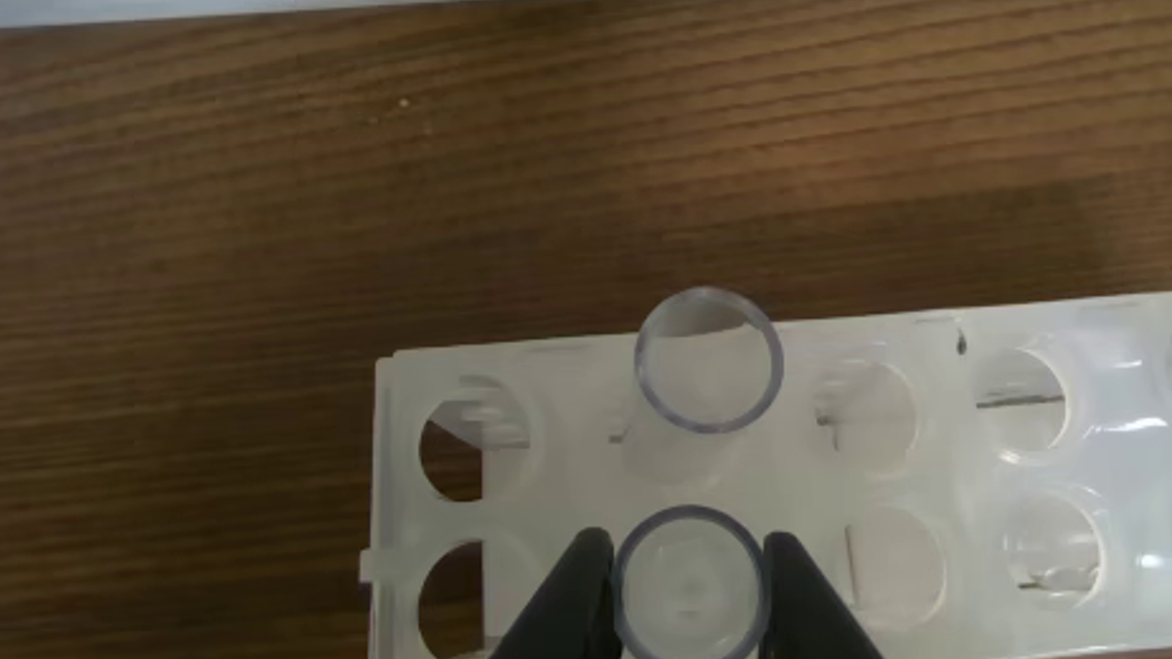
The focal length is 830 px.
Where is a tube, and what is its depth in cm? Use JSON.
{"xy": [691, 586], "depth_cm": 8.3}
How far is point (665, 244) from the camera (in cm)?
23.7
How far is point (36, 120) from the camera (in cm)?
24.5
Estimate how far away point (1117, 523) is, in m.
0.13
